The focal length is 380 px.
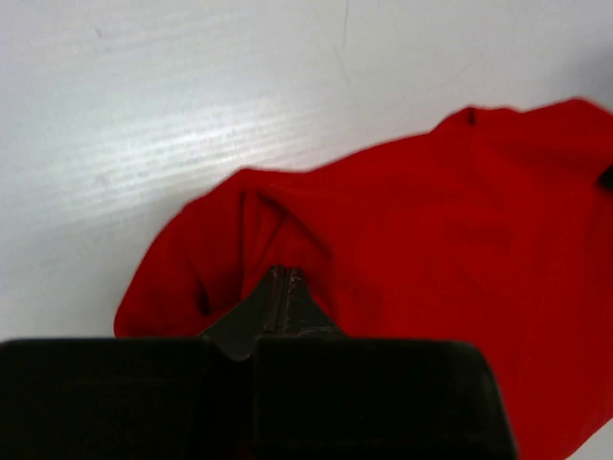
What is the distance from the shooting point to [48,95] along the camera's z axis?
157 mm

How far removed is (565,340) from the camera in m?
0.219

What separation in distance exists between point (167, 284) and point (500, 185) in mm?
171

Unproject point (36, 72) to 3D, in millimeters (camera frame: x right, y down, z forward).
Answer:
(-110, -67, 156)

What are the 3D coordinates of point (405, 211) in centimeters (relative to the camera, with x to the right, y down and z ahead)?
(5.0, -1.1, 17.8)

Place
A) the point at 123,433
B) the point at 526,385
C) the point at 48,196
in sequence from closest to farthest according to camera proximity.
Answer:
the point at 123,433 → the point at 48,196 → the point at 526,385

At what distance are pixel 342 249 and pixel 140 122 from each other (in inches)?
4.22

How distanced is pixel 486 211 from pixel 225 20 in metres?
0.157

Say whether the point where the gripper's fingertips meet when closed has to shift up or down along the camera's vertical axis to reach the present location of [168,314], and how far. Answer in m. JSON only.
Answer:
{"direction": "down", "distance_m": 0.019}

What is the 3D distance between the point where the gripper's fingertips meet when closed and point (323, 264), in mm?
25

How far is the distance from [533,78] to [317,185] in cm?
16.2

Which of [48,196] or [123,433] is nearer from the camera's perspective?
[123,433]

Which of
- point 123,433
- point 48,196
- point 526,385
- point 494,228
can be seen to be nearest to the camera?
point 123,433

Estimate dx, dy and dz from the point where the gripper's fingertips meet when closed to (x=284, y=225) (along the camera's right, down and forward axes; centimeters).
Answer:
(-0.1, -2.0, 2.3)

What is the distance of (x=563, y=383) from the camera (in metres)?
0.224

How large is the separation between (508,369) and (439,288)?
0.231 feet

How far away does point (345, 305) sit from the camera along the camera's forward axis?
0.545 feet

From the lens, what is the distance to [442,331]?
0.616ft

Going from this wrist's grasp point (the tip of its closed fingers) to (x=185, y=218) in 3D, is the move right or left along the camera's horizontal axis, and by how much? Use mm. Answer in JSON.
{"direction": "left", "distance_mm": 46}

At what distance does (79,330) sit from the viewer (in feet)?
0.552

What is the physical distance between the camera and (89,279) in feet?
0.550

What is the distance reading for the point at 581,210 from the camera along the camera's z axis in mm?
204

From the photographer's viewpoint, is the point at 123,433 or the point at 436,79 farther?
the point at 436,79

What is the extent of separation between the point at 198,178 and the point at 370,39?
11.5cm

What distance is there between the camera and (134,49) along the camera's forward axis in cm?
16.5

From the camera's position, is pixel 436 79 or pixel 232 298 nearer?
pixel 232 298

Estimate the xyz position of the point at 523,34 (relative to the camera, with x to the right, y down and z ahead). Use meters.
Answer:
(0.135, -0.120, 0.224)
